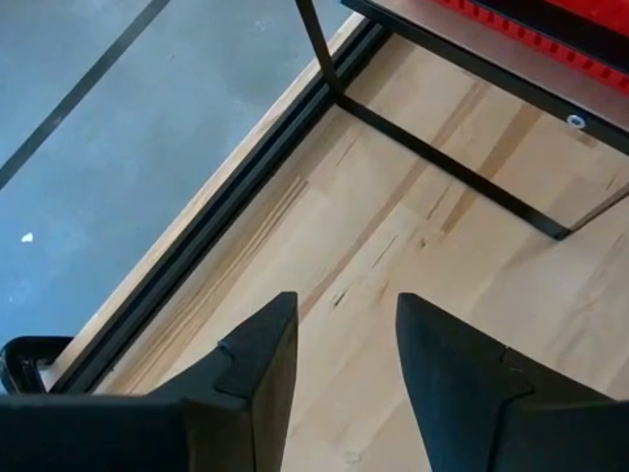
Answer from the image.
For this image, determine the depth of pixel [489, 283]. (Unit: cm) Close to 29.2 centimeters.
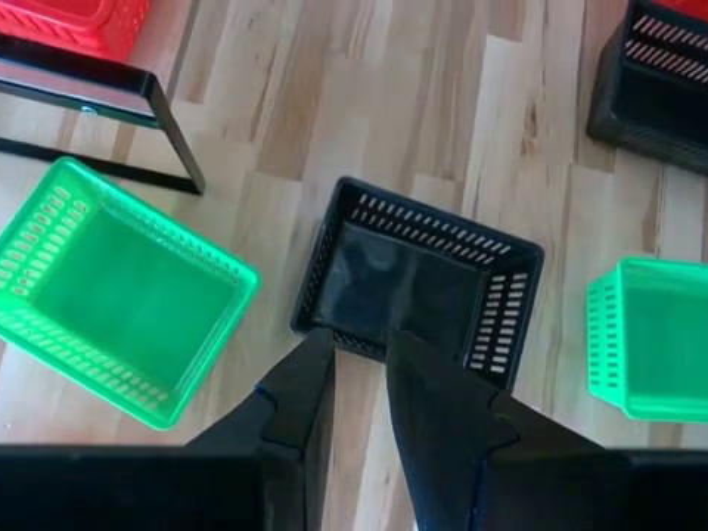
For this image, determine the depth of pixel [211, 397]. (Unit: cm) Close to 34.0 centimeters.
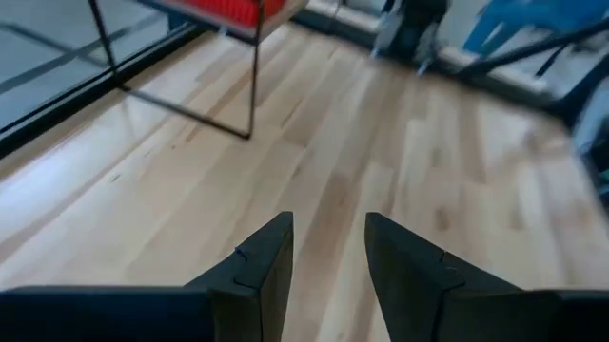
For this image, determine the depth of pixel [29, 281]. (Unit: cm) Close to 25.1 centimeters.
